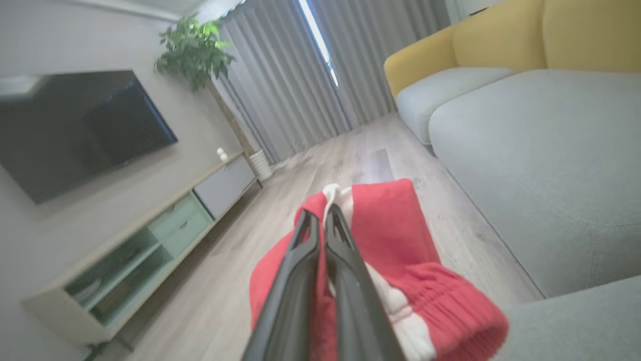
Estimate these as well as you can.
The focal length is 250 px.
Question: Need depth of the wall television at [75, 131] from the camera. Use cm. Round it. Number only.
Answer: 156

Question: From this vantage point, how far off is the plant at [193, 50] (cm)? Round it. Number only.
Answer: 249

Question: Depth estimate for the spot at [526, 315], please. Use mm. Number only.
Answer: 302

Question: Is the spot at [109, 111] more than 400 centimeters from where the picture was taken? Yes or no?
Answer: No.

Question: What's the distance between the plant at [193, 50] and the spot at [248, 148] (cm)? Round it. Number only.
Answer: 119

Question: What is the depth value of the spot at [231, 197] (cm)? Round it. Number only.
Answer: 234

